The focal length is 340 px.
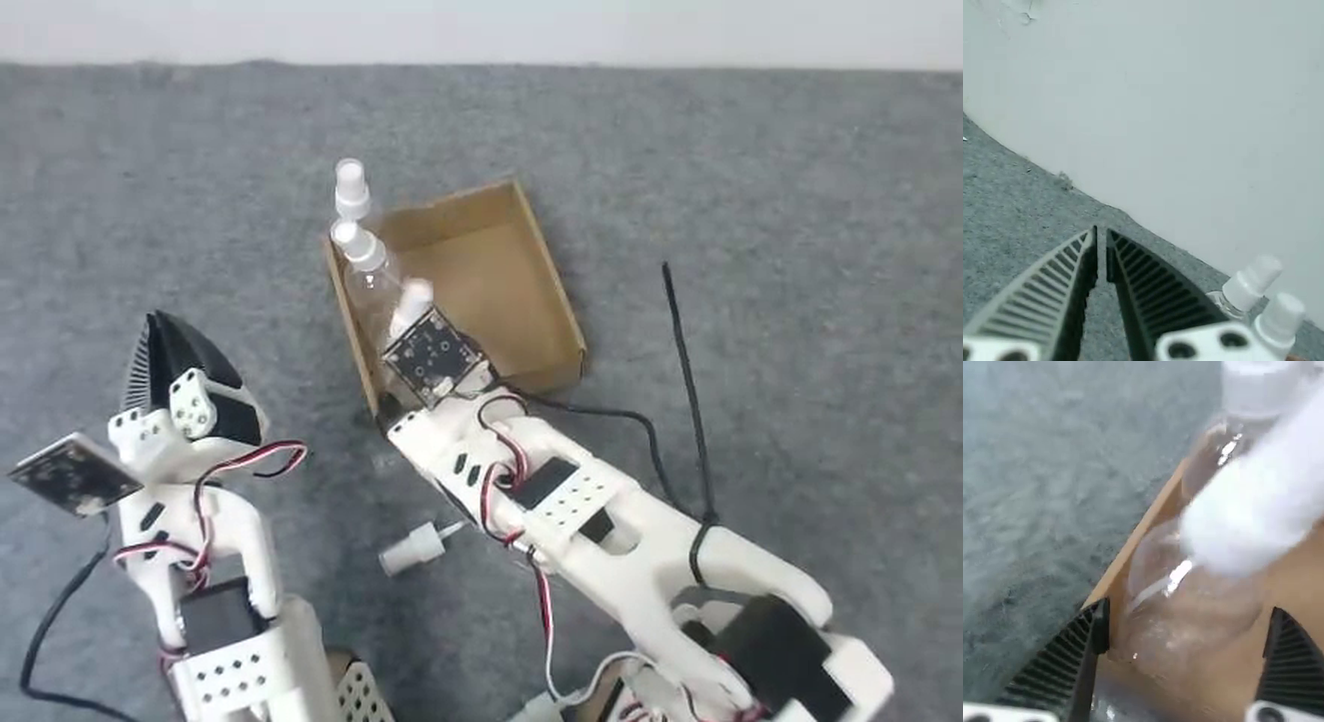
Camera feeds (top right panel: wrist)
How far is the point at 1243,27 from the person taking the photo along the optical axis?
39.8cm

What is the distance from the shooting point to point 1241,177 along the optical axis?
1.500ft

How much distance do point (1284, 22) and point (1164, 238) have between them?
0.317 metres

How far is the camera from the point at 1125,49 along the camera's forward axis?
1.426 ft

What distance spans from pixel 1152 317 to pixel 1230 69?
0.383m

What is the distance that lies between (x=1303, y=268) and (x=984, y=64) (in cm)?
53.0

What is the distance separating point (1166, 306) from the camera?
8.9 cm

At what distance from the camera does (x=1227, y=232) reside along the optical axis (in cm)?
49.0

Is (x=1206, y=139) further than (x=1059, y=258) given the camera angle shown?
Yes

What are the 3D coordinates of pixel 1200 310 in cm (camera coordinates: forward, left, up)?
(8.7, -1.5, -3.3)

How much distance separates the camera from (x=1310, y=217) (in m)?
0.453

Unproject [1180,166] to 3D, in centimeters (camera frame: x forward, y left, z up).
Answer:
(47.1, -5.1, 2.0)

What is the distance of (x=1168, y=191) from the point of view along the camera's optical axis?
488 millimetres

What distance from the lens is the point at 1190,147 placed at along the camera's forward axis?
1.507 feet

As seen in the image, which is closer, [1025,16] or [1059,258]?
[1059,258]

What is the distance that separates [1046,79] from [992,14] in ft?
0.358

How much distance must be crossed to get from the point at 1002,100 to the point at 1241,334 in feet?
1.633

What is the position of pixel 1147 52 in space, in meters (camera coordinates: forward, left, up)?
(0.430, -0.005, 0.161)

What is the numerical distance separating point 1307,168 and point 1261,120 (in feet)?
0.271

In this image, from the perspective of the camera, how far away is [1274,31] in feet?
1.287

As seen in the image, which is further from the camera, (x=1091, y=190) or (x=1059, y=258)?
(x=1091, y=190)
